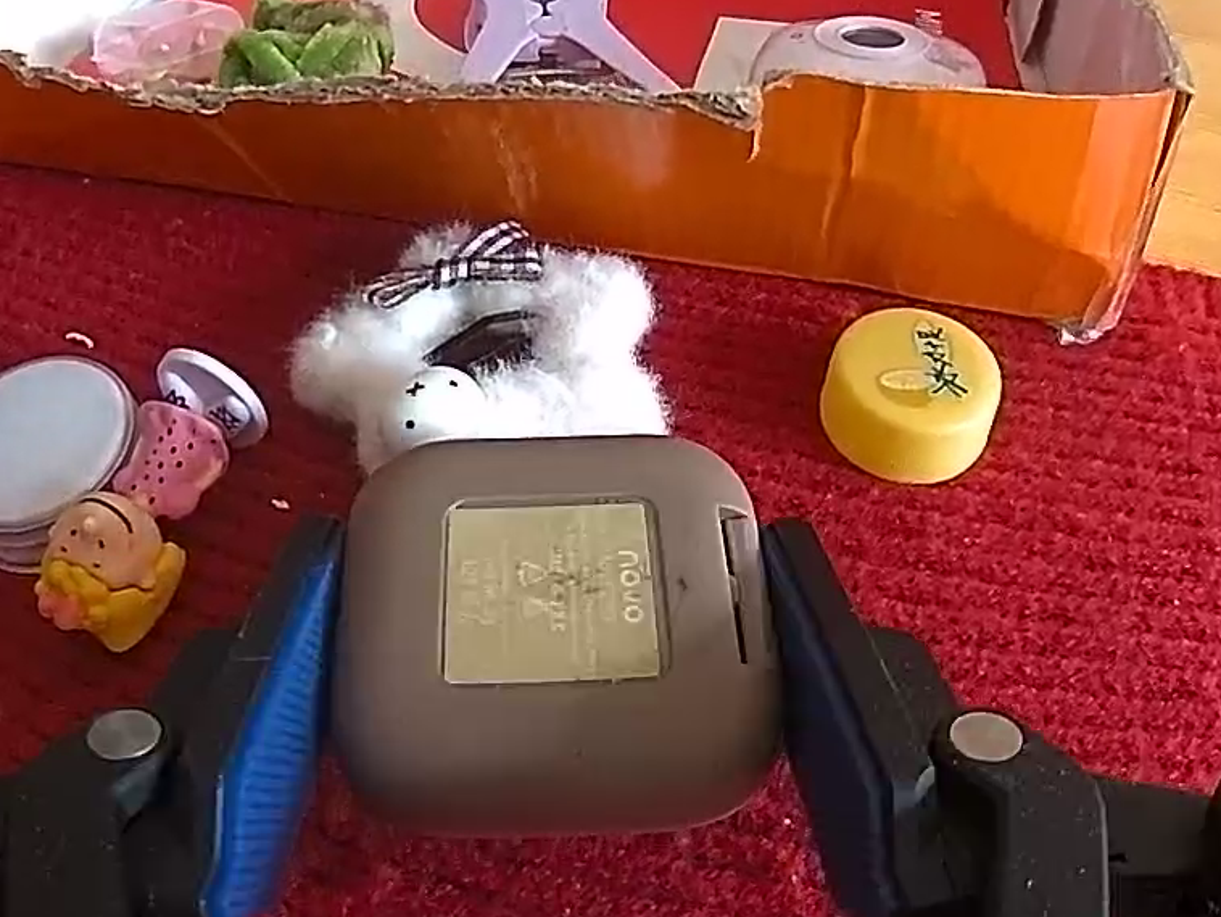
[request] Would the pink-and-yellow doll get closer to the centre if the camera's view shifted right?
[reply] No.
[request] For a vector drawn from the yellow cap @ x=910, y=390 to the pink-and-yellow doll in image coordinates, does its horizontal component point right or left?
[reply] Left.
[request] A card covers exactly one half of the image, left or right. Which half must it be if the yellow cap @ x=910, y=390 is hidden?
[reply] Right.
